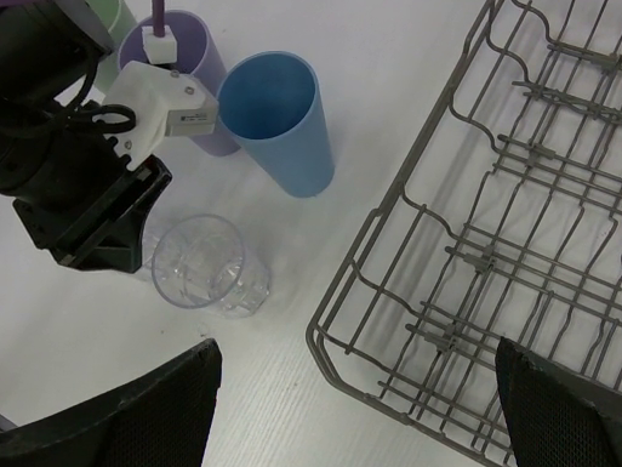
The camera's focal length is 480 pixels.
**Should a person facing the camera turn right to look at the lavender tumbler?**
yes

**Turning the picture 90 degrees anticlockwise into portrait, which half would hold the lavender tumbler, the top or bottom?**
bottom

